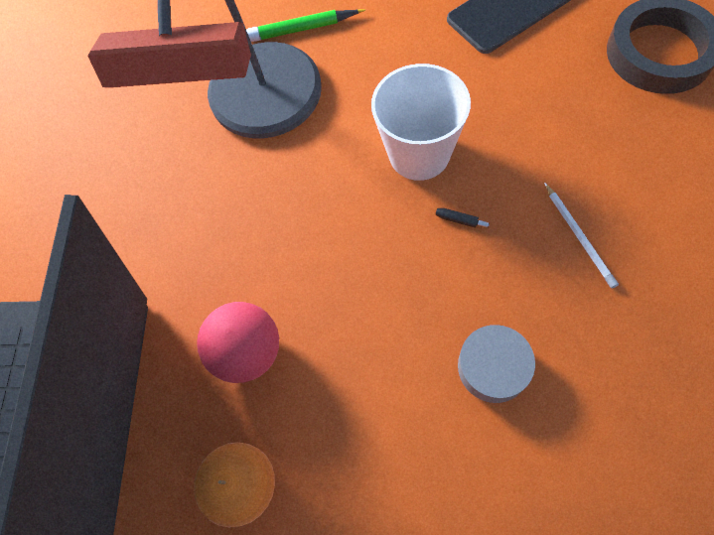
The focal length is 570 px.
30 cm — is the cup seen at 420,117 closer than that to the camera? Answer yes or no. no
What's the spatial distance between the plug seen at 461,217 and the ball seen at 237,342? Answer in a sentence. The plug seen at 461,217 and the ball seen at 237,342 are 23.1 cm apart.
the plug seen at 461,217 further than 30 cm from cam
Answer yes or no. yes
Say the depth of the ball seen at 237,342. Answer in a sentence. From the viewpoint of this photo, the ball seen at 237,342 is 44.6 cm away.
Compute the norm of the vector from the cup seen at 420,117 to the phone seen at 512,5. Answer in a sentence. The direct distance between the cup seen at 420,117 and the phone seen at 512,5 works out to 18.6 cm.
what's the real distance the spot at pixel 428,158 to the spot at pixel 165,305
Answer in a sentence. The direct distance between the spot at pixel 428,158 and the spot at pixel 165,305 works out to 27.6 cm.
